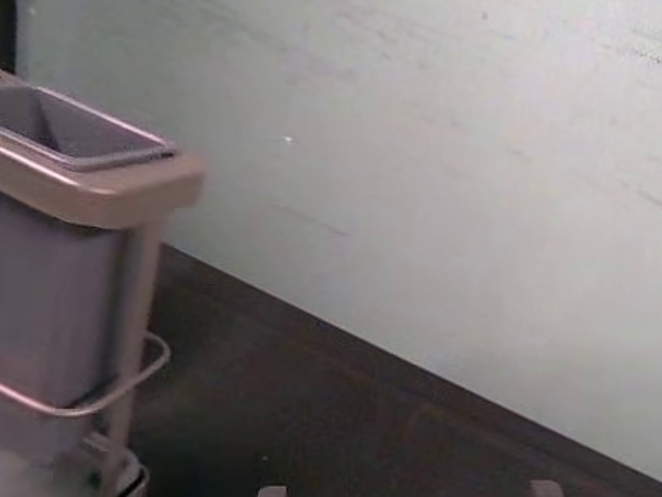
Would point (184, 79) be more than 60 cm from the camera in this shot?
yes
